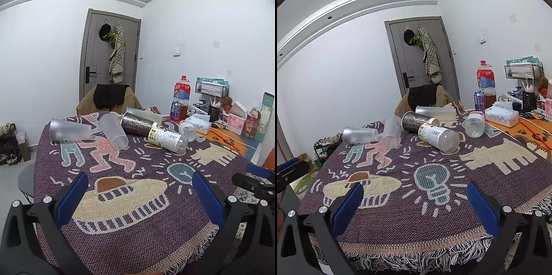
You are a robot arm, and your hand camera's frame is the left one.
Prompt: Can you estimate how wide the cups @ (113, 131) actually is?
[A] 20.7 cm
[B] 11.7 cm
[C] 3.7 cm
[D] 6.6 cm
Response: D

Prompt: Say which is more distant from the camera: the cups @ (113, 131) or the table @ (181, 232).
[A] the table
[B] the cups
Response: B

